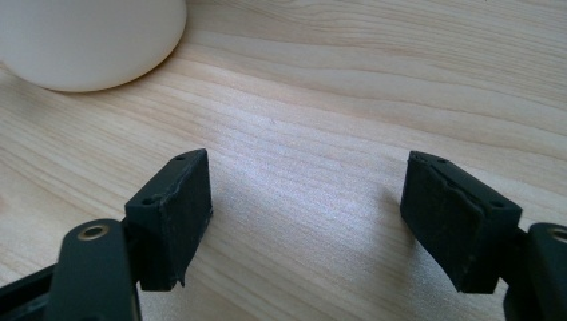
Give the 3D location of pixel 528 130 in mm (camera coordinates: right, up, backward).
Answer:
(105, 13, -123)

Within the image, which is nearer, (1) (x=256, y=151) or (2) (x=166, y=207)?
(2) (x=166, y=207)

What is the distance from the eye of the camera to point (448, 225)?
0.072 meters

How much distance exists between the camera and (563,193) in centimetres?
11.0

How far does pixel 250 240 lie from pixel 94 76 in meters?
0.092

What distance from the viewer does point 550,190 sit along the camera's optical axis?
0.110m

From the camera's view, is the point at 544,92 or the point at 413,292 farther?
the point at 544,92

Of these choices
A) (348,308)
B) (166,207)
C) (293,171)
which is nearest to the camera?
(166,207)

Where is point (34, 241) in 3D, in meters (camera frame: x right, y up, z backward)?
(-0.086, -0.028, -0.100)

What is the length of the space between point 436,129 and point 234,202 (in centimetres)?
9.0

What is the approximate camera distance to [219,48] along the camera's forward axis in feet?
0.473

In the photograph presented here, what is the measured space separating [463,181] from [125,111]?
5.07 inches

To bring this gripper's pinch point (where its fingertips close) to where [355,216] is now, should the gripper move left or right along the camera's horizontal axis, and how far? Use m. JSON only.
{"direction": "right", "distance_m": 0.017}

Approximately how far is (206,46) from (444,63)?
0.386 feet

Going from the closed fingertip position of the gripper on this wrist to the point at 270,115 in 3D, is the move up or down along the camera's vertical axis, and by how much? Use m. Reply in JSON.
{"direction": "up", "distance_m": 0.028}

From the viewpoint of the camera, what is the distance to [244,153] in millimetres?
117

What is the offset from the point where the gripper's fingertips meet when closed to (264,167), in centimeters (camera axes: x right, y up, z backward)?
(-1.6, 0.6, -0.2)

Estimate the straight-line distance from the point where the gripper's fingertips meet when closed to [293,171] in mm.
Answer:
6

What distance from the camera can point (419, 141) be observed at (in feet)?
0.394

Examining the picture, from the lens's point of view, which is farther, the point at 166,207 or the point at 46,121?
the point at 46,121

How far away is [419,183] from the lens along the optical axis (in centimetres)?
8.6

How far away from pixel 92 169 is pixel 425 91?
0.479ft

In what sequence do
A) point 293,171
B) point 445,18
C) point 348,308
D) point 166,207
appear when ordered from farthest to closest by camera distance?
point 445,18 > point 293,171 > point 348,308 > point 166,207

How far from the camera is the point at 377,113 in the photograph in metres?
0.127

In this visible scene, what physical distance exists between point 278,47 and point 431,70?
0.245 feet

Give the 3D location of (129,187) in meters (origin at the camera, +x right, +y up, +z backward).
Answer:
(-0.058, -0.010, -0.110)

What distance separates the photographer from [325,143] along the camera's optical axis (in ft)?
0.391
